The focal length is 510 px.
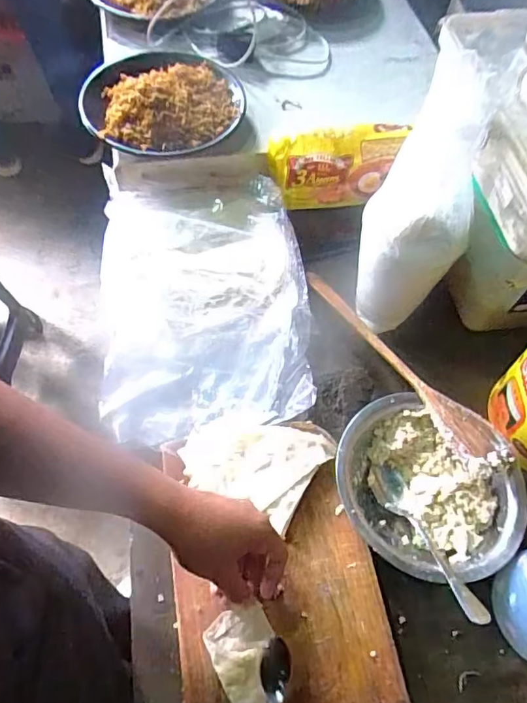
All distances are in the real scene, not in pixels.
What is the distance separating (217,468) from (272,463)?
0.187ft

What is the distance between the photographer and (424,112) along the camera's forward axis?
499 millimetres

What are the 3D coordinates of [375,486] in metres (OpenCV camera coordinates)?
(0.117, 0.142, 0.531)

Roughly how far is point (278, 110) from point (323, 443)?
51.1 centimetres

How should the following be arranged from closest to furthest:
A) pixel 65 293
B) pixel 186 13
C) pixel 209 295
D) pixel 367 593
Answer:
pixel 367 593
pixel 209 295
pixel 186 13
pixel 65 293

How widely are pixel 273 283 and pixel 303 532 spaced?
29.0cm

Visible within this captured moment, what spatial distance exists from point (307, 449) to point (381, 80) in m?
0.620

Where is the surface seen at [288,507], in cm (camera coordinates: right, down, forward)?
(2.5, 15.5, 50.1)

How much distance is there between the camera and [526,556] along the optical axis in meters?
0.462

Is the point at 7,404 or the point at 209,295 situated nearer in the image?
the point at 7,404

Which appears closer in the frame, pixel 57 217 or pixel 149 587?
pixel 149 587

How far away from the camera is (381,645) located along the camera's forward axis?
0.454m

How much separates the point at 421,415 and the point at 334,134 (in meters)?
0.380

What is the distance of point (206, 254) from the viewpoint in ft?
2.043

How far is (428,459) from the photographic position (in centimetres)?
54.1

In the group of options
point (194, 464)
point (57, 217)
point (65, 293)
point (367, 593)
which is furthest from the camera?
point (57, 217)

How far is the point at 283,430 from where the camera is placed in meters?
0.542

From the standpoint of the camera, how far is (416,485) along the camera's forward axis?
524 mm

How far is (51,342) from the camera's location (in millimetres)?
1547

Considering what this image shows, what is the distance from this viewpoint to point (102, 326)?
157.6cm

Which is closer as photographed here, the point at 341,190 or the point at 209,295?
the point at 209,295

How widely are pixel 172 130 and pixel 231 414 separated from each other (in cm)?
37.7

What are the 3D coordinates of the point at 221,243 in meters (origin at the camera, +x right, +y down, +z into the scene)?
(-0.052, -0.134, 0.633)
